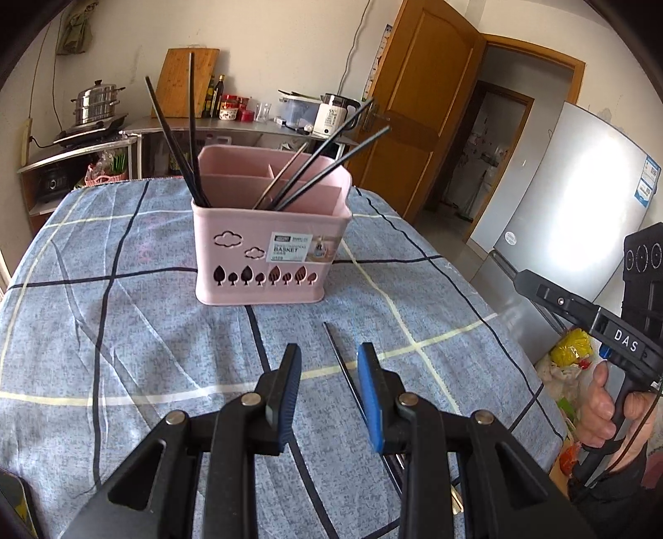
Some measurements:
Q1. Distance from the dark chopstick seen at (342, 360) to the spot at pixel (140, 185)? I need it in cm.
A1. 49.1

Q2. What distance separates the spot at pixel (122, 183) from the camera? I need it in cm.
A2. 36.8

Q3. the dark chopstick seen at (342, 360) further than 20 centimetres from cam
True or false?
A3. True

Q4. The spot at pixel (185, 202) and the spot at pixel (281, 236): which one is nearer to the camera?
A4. spot at pixel (281, 236)

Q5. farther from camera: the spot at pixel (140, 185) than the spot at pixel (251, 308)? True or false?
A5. True

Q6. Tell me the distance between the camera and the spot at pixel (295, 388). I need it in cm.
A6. 9.8

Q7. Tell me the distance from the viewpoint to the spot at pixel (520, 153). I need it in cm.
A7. 187.1

